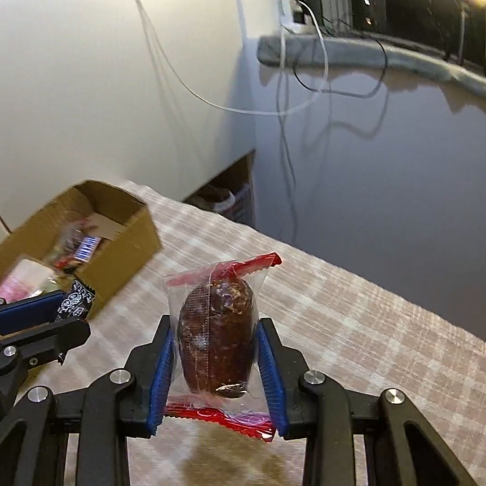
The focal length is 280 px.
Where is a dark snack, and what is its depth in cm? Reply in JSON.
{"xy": [215, 330], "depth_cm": 9.8}
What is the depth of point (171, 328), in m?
0.110
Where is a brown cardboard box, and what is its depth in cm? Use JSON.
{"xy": [120, 257], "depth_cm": 27.8}
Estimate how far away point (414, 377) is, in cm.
17.5
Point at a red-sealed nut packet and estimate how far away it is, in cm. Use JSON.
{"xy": [212, 302], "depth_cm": 10.3}
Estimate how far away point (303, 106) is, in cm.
55.2
